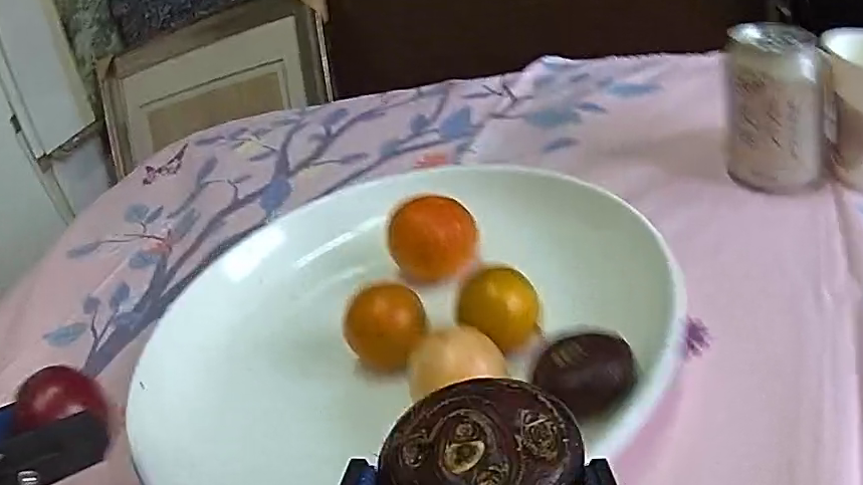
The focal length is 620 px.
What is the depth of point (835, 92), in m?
0.294
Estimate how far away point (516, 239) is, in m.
0.331
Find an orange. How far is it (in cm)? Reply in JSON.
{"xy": [429, 231], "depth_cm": 30.1}
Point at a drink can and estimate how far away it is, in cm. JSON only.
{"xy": [776, 63], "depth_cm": 29.1}
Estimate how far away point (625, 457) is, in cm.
22.6
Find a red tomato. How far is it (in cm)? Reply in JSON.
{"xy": [55, 390], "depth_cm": 17.8}
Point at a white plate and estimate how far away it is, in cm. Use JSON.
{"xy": [251, 404], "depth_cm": 28.1}
